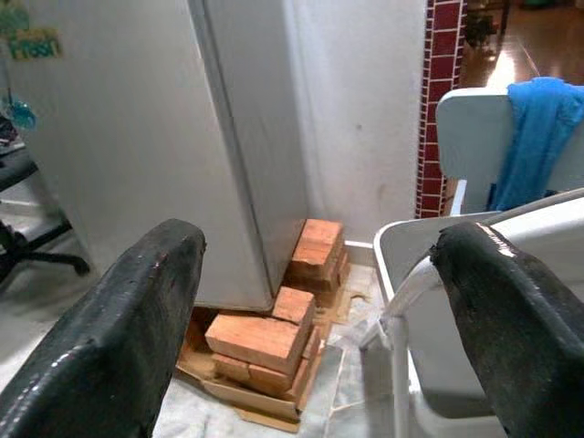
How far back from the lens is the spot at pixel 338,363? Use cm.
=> Looks like 96.0 cm.
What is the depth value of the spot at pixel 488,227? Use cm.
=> I'd estimate 8.9 cm.
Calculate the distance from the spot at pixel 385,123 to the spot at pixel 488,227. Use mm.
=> Roughly 900 mm.
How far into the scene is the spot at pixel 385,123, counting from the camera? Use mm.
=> Its depth is about 936 mm.
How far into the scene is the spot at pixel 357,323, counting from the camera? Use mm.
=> It's about 1048 mm away.
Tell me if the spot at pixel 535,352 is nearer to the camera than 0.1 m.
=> yes
